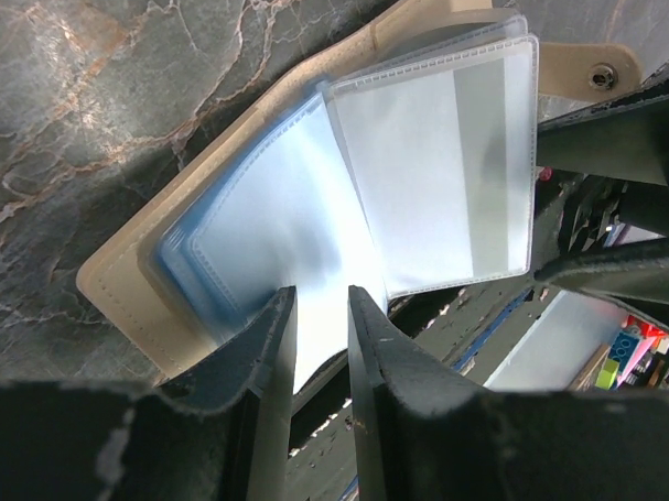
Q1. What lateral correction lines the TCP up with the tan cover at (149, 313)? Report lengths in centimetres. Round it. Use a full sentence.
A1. The TCP must translate sideways to align with the tan cover at (149, 313), by 4 centimetres left.

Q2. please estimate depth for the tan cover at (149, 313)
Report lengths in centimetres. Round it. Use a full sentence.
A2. The image puts the tan cover at (149, 313) at a depth of 12 centimetres.

